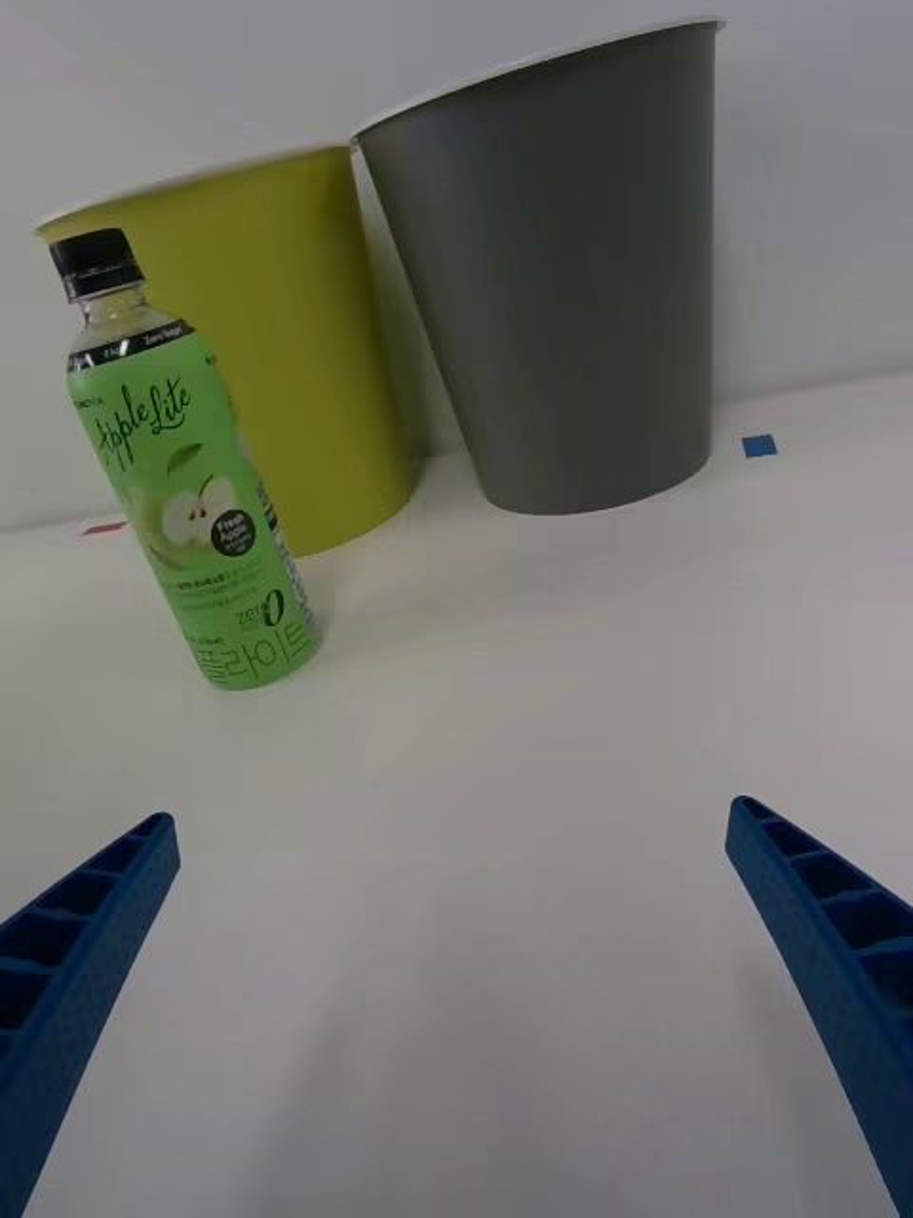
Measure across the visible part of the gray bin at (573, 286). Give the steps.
Real size ≈ 23.7 cm
Opposite edges: (527, 61), (673, 486)
Apparent size = √((673 - 527)² + (486 - 61)²) = 449 px
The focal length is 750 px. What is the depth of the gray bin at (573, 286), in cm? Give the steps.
Depth = focal length · real size / apparent size = 750 · 23.7 / 449 = 39.6 cm
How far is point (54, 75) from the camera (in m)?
0.528
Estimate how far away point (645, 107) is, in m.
0.350
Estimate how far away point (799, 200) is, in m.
0.497
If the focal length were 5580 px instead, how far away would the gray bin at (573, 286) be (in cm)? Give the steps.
Depth = focal length · real size / apparent size = 5580 · 23.7 / 449 = 294.5 cm
